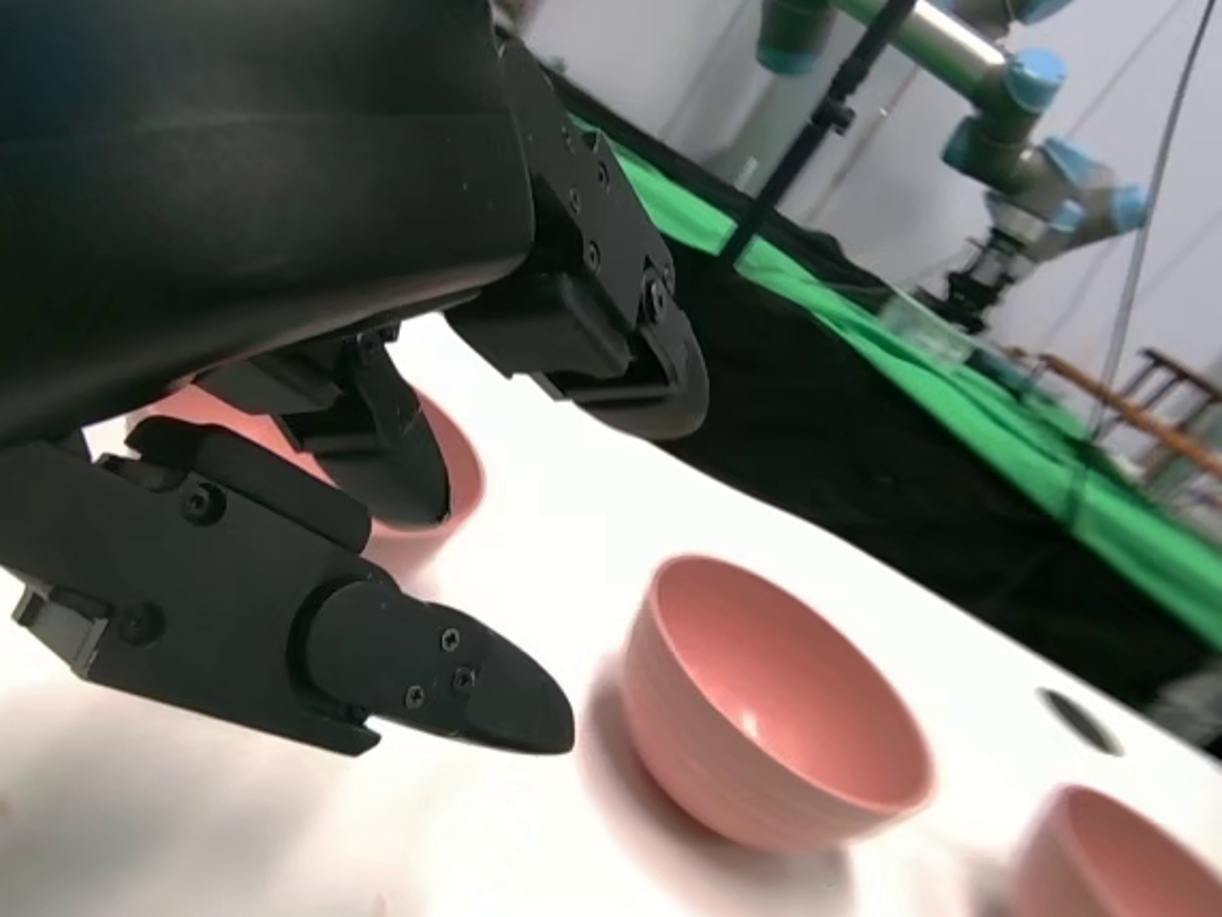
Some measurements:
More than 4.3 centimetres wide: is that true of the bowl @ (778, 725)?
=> Yep.
